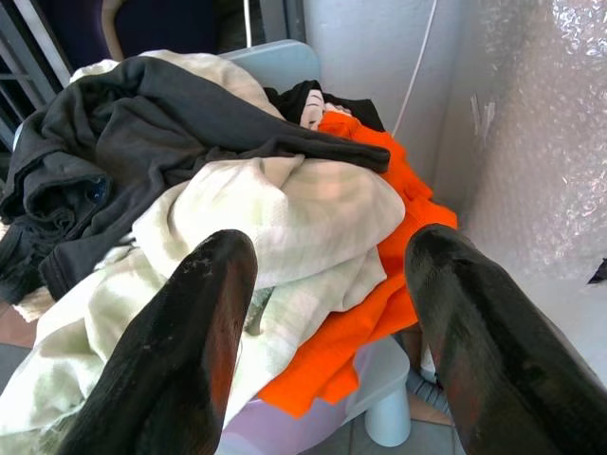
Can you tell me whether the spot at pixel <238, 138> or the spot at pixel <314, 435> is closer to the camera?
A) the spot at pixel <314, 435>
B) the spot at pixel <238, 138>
B
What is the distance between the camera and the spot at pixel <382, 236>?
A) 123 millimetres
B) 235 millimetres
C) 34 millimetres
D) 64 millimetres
B
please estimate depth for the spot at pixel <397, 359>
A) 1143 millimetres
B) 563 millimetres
B
